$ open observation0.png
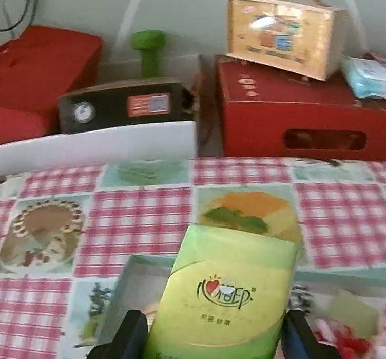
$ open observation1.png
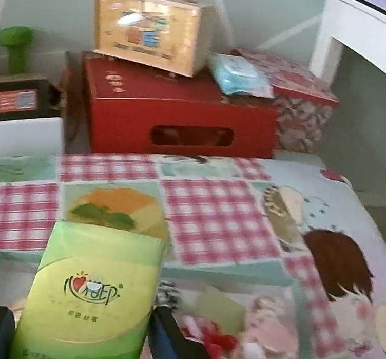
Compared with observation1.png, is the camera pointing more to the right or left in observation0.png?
left
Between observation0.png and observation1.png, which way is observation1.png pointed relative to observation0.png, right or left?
right
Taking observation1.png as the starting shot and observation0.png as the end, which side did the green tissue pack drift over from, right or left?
left
